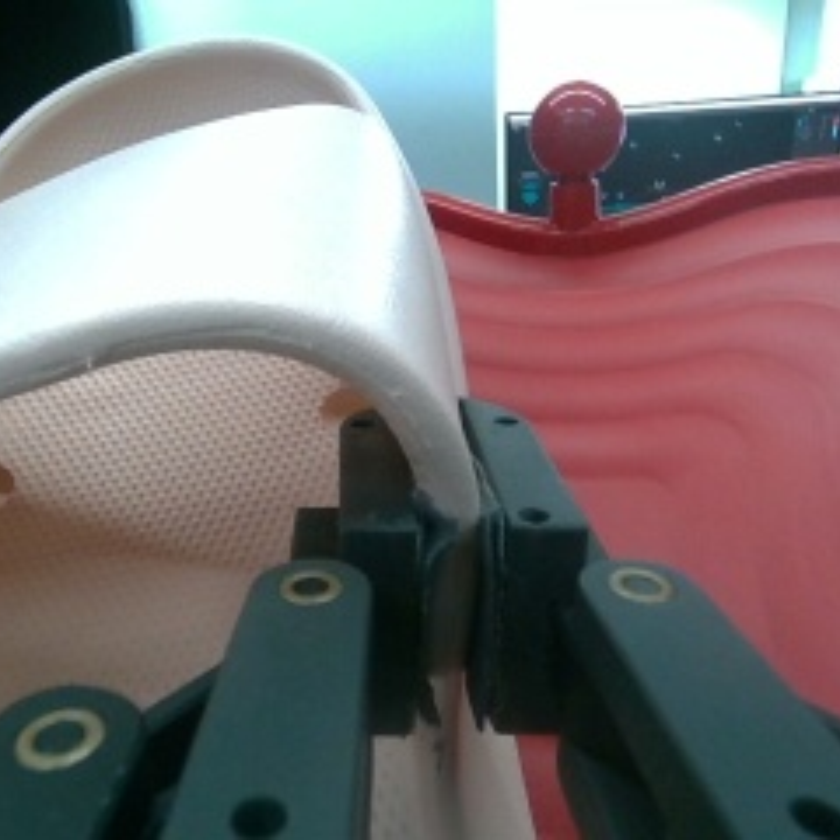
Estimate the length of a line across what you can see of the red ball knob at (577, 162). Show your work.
True size ≈ 4.6 cm
Edges: (577, 82), (577, 229)
Apparent size = 229 - 82 = 147 px
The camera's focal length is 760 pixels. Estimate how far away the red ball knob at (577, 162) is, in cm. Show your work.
Depth = focal length · true size / apparent size = 760 · 4.6 / 147 = 23.8 cm
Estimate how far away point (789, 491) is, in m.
0.185
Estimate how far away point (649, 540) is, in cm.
18.6
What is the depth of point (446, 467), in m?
0.083
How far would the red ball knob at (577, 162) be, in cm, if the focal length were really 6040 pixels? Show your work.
Depth = focal length · true size / apparent size = 6040 · 4.6 / 147 = 189.0 cm
